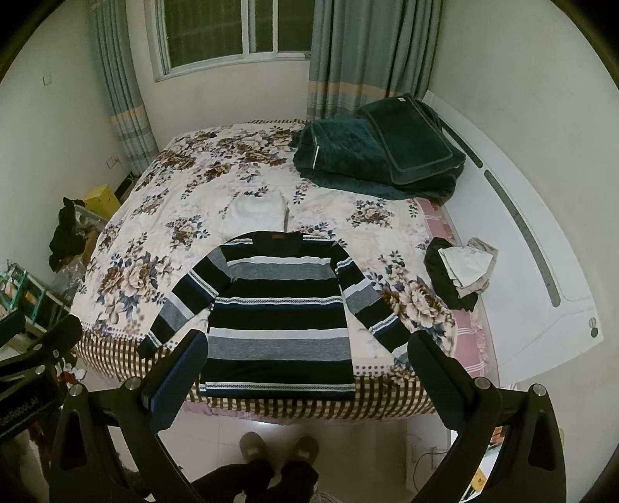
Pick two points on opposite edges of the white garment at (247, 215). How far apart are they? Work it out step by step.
Real size ~ 26.2 cm
Opposite edges: (223, 219), (287, 209)
Size in the image = sqrt((287 - 223)**2 + (219 - 209)**2) = 65 px
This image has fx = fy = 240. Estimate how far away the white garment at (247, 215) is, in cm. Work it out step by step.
Distance from the camera = focal length * real size / size in the image = 240 * 26.2 / 65 = 96.7 cm
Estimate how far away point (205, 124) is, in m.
1.61
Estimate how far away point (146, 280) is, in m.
0.74
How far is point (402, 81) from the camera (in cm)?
120.4
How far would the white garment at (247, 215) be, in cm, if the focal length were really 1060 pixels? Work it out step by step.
Distance from the camera = focal length * real size / size in the image = 1060 * 26.2 / 65 = 427.3 cm
